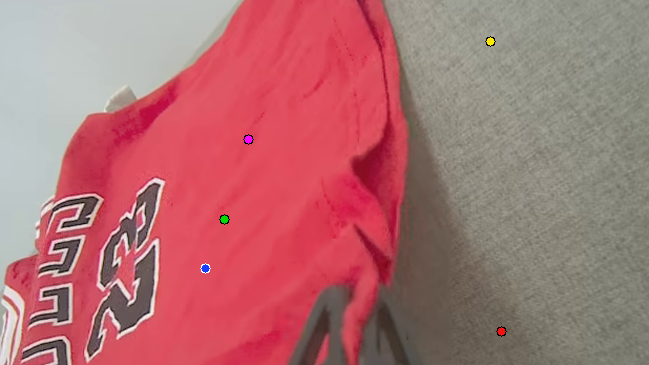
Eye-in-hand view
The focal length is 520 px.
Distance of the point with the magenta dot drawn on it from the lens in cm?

Approx. 25.6 centimetres

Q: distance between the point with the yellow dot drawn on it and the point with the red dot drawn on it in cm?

Approx. 10.3 centimetres

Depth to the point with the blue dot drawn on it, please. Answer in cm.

Approx. 22.6 centimetres

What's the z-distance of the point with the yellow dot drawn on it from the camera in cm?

Approx. 18.6 centimetres

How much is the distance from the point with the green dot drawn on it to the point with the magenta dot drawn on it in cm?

Approx. 4.3 centimetres

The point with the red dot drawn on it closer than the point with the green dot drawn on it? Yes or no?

Yes

